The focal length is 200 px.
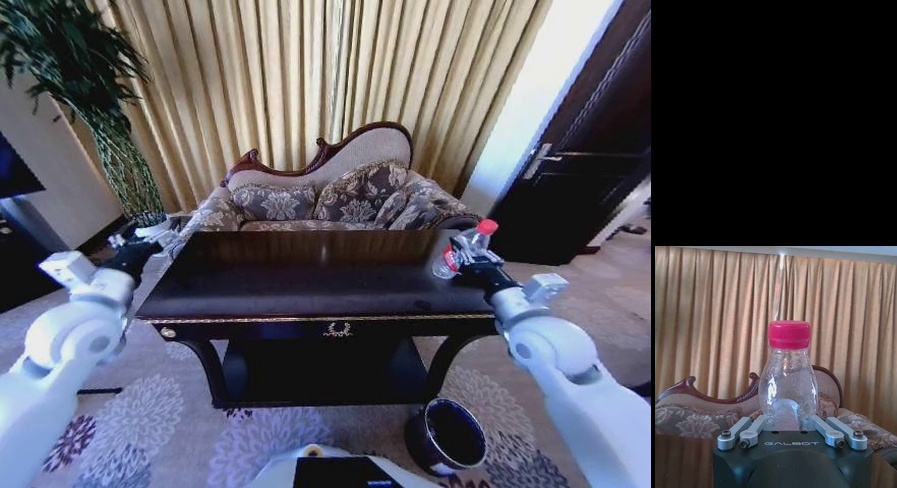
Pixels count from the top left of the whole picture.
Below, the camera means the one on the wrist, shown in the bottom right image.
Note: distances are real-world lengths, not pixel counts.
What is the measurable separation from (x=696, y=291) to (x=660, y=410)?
1.473 m

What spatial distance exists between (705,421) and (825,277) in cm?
205.8

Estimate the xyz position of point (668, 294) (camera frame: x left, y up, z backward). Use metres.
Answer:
(1.264, 0.861, -2.307)

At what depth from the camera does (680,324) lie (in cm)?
231.1

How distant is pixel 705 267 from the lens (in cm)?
230.0

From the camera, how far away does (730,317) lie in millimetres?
2288

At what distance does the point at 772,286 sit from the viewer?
2297mm

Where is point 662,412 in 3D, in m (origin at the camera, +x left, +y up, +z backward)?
(0.860, -0.349, -1.474)

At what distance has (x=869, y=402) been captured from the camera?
7.516 feet

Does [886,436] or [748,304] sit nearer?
[886,436]

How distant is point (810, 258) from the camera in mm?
2344

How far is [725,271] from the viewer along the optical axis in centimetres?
231.1

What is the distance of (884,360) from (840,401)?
3.254ft

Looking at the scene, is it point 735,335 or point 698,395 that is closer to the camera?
point 698,395

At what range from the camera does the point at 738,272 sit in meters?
2.307

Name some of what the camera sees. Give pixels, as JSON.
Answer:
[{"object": "bottle", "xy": [787, 385]}]

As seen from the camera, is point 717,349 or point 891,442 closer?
point 891,442

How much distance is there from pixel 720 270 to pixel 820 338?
4.664 ft
